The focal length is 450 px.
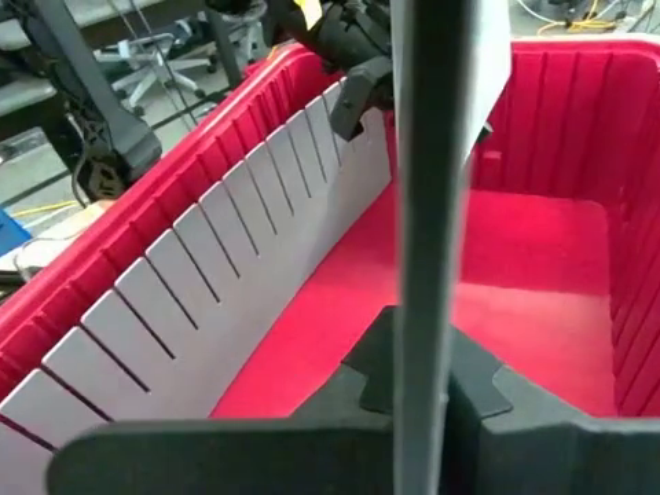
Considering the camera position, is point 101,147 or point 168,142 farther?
point 168,142

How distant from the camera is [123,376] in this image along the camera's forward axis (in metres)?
0.340

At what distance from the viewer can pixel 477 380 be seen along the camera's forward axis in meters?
0.067

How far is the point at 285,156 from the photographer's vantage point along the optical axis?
45.6cm

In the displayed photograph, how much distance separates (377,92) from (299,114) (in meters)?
0.161

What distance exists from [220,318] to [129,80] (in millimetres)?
3292

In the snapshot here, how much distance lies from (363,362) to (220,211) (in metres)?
0.345

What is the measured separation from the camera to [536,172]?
1.761 feet

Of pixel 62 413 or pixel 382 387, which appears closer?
pixel 382 387

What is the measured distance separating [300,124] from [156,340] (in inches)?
9.75

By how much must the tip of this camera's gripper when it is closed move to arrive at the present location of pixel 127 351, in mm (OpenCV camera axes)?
(-168, 58, 232)

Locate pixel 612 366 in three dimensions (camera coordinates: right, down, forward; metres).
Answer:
(0.253, 0.107, 0.375)

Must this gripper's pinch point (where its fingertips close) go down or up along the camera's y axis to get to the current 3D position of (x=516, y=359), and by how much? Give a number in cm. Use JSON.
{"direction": "down", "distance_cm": 8.7}

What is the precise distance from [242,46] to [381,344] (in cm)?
345.1

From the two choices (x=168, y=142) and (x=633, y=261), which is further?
(x=168, y=142)

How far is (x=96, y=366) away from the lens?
320mm

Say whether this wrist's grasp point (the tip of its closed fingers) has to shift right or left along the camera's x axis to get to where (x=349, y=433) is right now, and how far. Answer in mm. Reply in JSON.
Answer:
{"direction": "left", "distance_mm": 18}

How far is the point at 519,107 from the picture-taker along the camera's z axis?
49.7 centimetres

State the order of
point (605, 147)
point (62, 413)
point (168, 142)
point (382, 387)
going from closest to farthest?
point (382, 387)
point (62, 413)
point (605, 147)
point (168, 142)

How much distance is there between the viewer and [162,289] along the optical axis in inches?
14.24

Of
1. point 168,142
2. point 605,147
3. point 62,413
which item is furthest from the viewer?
point 168,142

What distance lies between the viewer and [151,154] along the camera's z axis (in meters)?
0.600

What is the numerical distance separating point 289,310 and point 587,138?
15.45 inches

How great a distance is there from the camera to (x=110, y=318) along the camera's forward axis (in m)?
0.325

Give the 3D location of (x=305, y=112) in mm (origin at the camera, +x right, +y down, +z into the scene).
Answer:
(-23, -140, 463)

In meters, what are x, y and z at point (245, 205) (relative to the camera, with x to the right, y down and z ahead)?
(-0.078, -0.039, 0.427)

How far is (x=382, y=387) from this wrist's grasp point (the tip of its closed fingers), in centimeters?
4.3
